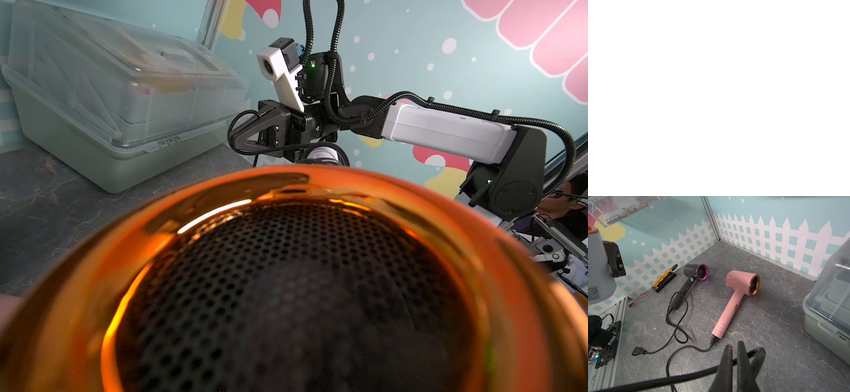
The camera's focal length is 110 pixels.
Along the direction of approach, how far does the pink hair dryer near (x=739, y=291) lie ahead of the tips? Roughly 11.0 in.
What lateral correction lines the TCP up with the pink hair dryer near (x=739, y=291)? 0.8 in right, more or less.
